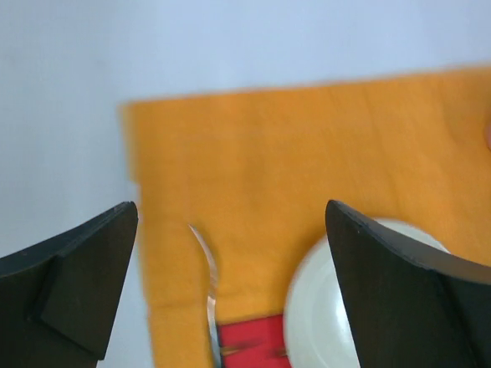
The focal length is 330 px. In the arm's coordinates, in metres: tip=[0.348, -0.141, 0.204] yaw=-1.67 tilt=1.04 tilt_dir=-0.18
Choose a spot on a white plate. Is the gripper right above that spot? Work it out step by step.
White plate: at (319, 340)
Where the gripper would land: (207, 215)
Offset right in the image ~ 0.113 m
Offset up in the image ~ -0.125 m
Image right, in the arm's axes = (cos(yaw), sin(yaw)) = (cos(-1.67), sin(-1.67)) = (-0.099, -0.995)
Image up, in the arm's axes = (-sin(yaw), cos(yaw)) = (0.995, -0.099)
Move = offset right * image right + offset up * image up = 0.113 * (-0.099, -0.995) + (-0.125) * (0.995, -0.099) = (-0.136, -0.100) m
New position = tip + move = (0.348, -0.141) + (-0.136, -0.100) = (0.212, -0.241) m
Distance to move = sqrt((-0.136)**2 + (-0.100)**2) = 0.169 m
Lined up (within 0.02 m)? 0.169 >= 0.02, so no
